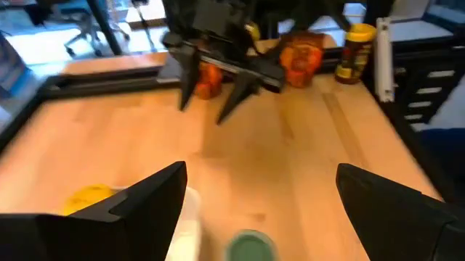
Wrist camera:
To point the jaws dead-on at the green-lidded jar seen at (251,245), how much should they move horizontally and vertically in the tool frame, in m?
0.002 to the right, then 0.089 down

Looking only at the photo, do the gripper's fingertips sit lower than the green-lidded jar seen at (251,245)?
No

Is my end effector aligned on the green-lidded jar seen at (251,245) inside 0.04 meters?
No

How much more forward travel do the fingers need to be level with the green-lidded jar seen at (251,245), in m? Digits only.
0.045

